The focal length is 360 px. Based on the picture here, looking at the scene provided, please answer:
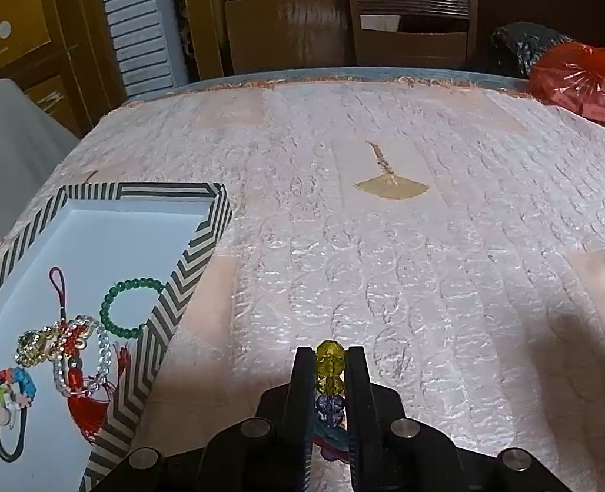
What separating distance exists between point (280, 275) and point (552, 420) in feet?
0.74

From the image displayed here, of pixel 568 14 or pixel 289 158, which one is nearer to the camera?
pixel 289 158

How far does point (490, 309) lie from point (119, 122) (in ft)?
2.09

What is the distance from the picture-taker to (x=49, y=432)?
18.9 cm

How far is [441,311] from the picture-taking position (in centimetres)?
24.2

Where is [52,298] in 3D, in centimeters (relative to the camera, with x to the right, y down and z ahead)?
(-23.9, 4.6, 28.1)

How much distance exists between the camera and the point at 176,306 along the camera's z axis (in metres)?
0.25

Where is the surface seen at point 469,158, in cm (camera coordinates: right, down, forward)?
(19.4, -10.6, 38.4)

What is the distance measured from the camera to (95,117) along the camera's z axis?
1.05 m

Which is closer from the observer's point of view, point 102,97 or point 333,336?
point 333,336

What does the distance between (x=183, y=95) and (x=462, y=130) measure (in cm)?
49.0

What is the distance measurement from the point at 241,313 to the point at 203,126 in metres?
0.34

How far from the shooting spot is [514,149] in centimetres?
39.8

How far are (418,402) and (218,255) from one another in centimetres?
19.7

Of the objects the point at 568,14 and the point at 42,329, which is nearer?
the point at 42,329

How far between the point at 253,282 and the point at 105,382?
5.40 inches

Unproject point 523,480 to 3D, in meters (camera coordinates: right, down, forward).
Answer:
(0.043, 0.046, 0.050)

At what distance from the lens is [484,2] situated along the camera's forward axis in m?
0.84

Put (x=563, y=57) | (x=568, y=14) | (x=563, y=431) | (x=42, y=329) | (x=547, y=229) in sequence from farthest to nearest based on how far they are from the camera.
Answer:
(x=568, y=14), (x=563, y=57), (x=547, y=229), (x=42, y=329), (x=563, y=431)

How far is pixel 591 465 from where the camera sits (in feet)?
0.46

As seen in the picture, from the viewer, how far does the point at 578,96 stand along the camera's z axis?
46.0 centimetres

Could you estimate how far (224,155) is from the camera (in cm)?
42.6

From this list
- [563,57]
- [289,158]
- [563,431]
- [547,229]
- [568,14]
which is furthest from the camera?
[568,14]
